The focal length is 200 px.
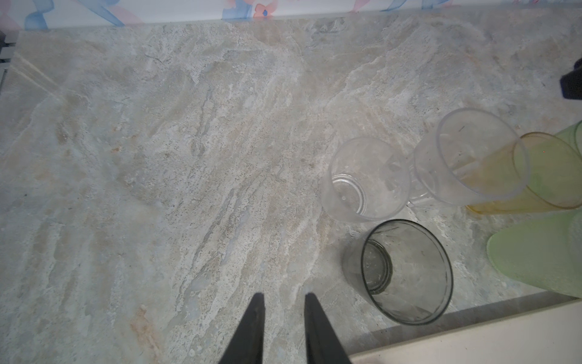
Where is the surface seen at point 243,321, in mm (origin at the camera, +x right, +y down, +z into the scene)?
(-16, 47, 76)

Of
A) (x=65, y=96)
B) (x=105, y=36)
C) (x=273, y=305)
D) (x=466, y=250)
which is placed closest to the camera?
(x=273, y=305)

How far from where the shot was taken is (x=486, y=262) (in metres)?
0.245

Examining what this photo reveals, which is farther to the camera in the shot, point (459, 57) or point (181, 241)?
point (459, 57)

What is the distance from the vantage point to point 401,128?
11.59 inches

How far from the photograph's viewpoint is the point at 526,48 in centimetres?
35.3

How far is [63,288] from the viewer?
0.699ft

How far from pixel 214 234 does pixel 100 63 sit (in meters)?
0.293

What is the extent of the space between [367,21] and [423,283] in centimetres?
38.3

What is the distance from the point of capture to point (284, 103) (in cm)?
29.4

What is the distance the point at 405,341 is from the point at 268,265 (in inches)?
6.19

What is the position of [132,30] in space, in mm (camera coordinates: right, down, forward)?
(-238, -225, 316)

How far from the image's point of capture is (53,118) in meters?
0.267

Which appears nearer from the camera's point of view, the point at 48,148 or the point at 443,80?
the point at 48,148

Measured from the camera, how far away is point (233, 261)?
229 mm

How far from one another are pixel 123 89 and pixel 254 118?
0.613 ft

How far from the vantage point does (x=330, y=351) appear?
0.201ft
